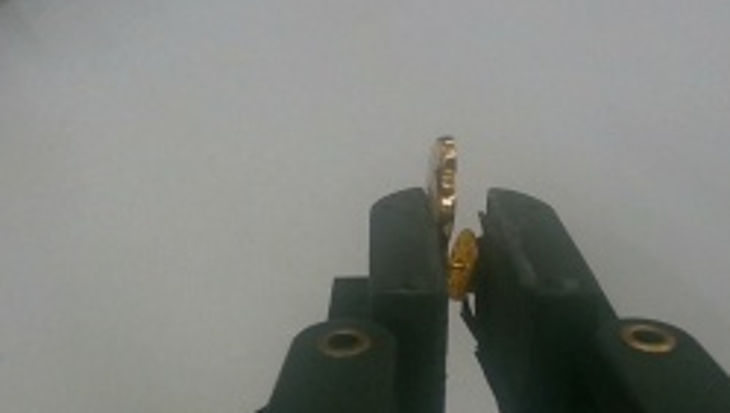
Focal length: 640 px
Query: Which object has the greater depth, the spot at pixel <669, 144> or the spot at pixel <464, 358>? Reply in plain English.
Result: Probably the spot at pixel <669, 144>.
Query: how far apart the spot at pixel <397, 270> and the spot at pixel <573, 60>
Reply in plain English.
Result: 0.183 m
Query: Estimate the camera's range to the spot at pixel <573, 60>. Reply in plain English.
Result: Its depth is about 0.239 m.
Query: Please report the distance between the lens and the spot at pixel <347, 165>. Reply in plain English.
Result: Roughly 0.232 m from the viewpoint.
Query: How far does the spot at pixel <153, 221> lie from the point of view of this shot? Reply in plain English.
Result: Looks like 0.236 m.
Query: Camera-to-spot at pixel <725, 294> range? Reply in plain English.
Result: 0.172 m from the camera.
Query: At what distance from the camera does the spot at pixel <397, 270> appear? Reply in plain English.
Result: It's about 0.085 m away.
Query: How far is the spot at pixel <153, 221> away from the spot at pixel <669, 144>? Reply in plain English.
Result: approx 0.182 m
